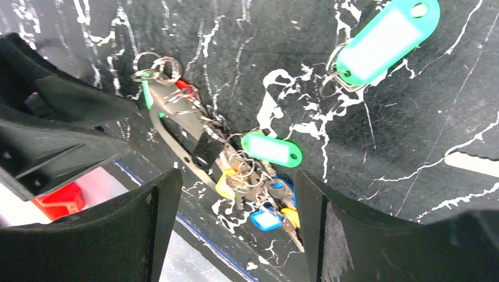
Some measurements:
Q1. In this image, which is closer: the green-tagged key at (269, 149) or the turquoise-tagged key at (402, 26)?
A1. The turquoise-tagged key

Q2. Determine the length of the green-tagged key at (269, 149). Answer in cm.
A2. 5.0 centimeters

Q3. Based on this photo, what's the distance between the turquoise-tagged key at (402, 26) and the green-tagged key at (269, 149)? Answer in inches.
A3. 4.4 inches

